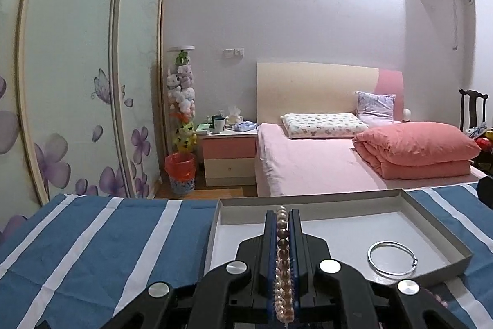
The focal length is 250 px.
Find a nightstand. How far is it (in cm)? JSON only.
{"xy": [229, 153], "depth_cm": 203.7}
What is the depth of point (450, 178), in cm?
126.0
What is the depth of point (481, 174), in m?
1.30
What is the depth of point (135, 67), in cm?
151.0
